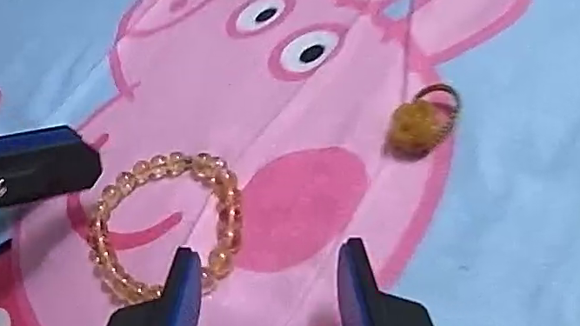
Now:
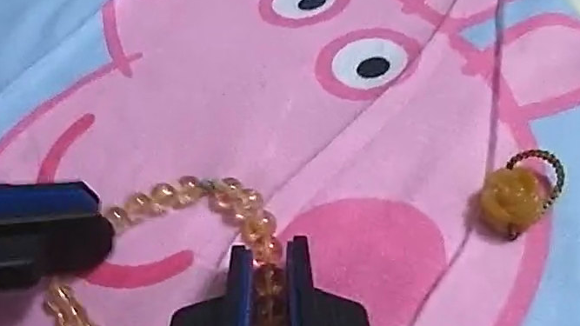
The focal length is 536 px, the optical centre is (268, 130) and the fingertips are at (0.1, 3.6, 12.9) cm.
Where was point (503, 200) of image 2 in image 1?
[404, 126]
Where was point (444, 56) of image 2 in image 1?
[366, 32]
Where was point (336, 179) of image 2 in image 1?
[283, 140]
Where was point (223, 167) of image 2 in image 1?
[201, 149]
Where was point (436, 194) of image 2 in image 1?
[360, 135]
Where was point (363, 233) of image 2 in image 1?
[303, 175]
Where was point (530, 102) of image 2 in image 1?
[436, 51]
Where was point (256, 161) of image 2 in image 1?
[224, 140]
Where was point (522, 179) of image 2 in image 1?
[420, 108]
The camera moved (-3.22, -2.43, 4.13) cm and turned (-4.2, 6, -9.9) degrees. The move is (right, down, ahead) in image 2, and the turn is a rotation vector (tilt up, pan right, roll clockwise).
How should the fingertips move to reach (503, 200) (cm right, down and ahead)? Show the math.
In image 1: (404, 126)
Lens distortion: too large to triangulate
Depth ≈ 12.2 cm
Right of the camera ≈ 5.8 cm
Down from the camera ≈ 1.7 cm
From the fingertips = (right, down, depth) - fingertips = (5.8, 1.7, 12.2) - (0.1, 3.6, 12.9) = (5.7, -1.9, -0.7) cm
Between the fingers? no
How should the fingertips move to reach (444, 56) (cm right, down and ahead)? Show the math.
In image 1: (366, 32)
Lens distortion: small
With the camera's turn undone = (366, 32) rotated by (4.2, -6, 9.9) degrees = (329, 6)
Disparity in x = 329 - 444 = -115 px
Pixels from centre = 329 - 268 = 61 px
Depth = (focal length · move right - pixels from centre · move ahead) / disparity = (536 · (-3.22) - 61 · 4.13) / (-115) = (-1725.92 - 251.93) / (-115) = -1977.85 / (-115) = 17.2 cm
Right of the camera ≈ 5.9 cm
Down from the camera ≈ -2.5 cm
From the fingertips = (right, down, depth) - fingertips = (5.9, -2.5, 17.2) - (0.1, 3.6, 12.9) = (5.8, -6.1, 4.3) cm
Between the fingers? no
